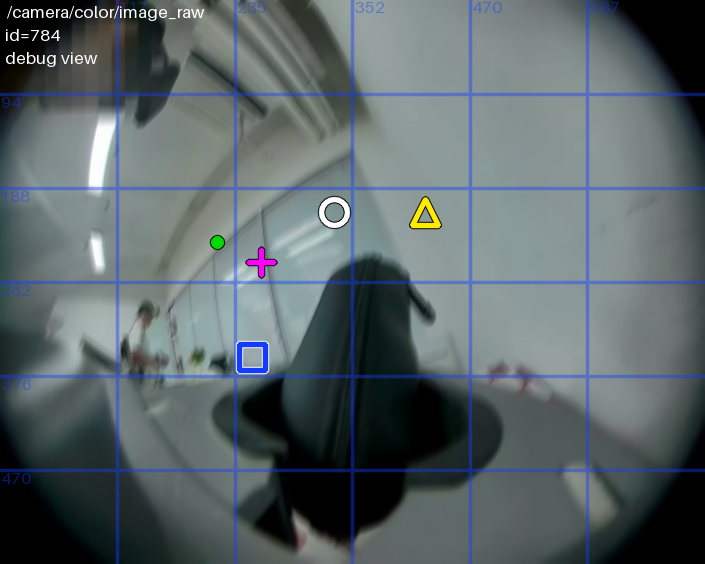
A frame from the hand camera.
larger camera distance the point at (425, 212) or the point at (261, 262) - the point at (261, 262)
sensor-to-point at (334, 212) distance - 121 centimeters
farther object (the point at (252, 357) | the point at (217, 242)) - the point at (217, 242)
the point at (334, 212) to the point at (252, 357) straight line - 154 centimeters
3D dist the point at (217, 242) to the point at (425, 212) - 239 centimeters
